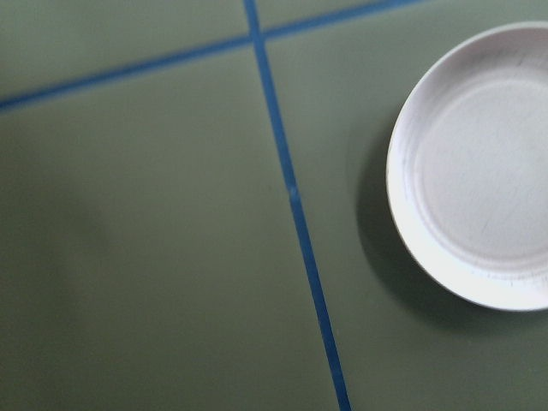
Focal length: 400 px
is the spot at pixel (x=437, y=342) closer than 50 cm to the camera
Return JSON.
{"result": true}

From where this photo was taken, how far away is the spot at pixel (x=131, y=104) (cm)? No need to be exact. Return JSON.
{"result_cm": 35}

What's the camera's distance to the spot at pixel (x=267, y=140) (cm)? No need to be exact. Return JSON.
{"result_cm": 35}

